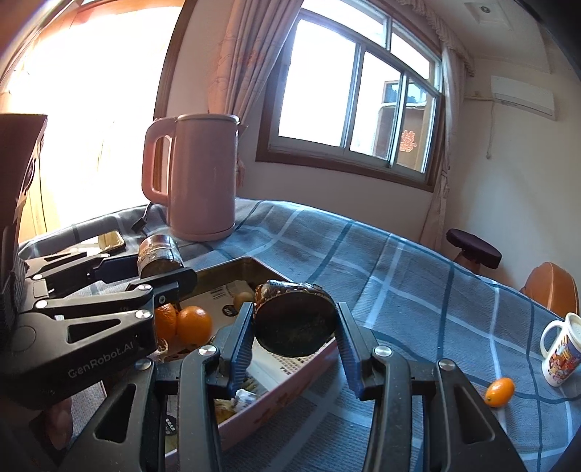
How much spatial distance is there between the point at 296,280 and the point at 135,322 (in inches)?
10.16

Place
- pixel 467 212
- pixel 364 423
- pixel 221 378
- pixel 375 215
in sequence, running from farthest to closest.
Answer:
pixel 467 212 > pixel 375 215 > pixel 364 423 > pixel 221 378

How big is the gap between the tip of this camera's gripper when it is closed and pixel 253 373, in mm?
88

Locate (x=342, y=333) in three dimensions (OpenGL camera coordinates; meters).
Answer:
(0.023, -0.038, -0.095)

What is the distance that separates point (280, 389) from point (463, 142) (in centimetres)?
271.0

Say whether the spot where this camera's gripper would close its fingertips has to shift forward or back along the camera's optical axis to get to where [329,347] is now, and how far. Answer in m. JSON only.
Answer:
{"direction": "forward", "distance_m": 0.032}

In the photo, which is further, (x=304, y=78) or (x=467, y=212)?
(x=467, y=212)

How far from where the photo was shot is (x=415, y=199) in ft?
6.036

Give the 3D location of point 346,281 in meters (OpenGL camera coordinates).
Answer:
(0.077, -0.045, -0.312)

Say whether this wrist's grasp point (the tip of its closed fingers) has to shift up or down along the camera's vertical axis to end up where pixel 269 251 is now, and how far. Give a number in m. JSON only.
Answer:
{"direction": "up", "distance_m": 0.034}

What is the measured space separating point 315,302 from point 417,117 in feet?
7.474

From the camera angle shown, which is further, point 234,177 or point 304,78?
point 304,78

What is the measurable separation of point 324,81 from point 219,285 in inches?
56.22

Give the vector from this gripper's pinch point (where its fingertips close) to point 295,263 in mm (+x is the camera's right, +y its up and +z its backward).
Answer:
(3, 16, -224)

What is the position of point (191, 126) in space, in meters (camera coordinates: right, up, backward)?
(-0.168, 0.206, -0.302)

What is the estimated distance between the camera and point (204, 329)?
0.580ft

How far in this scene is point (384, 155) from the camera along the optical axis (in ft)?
5.246

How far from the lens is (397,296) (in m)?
0.293

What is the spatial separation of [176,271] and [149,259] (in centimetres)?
2.1

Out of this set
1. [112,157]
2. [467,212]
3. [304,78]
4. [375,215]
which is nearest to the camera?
[112,157]

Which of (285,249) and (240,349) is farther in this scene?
(285,249)

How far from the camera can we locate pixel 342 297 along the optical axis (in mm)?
290

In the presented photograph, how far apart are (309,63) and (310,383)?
1508 millimetres

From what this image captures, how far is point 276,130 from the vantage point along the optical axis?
1.088m

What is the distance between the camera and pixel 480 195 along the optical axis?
1.658 metres

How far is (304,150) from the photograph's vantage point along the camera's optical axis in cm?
123.6

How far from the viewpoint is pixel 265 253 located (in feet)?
1.200
